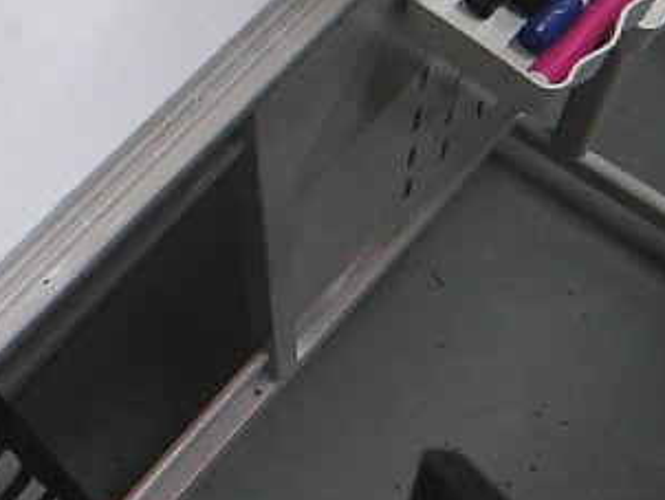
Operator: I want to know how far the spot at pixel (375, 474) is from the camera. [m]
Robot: 1.110
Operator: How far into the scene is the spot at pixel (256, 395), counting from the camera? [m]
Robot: 0.708
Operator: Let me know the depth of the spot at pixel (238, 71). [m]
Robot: 0.315
